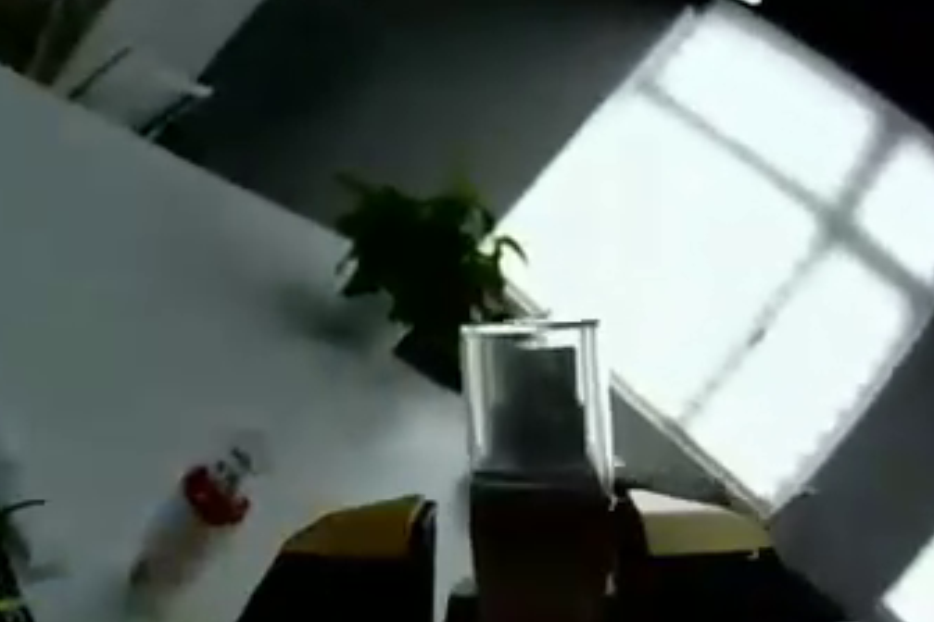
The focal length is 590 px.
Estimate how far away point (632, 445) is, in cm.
218.9
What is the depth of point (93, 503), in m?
0.33
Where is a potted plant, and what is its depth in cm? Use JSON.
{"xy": [432, 254], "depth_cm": 108.2}
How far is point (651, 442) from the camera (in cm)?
217.5
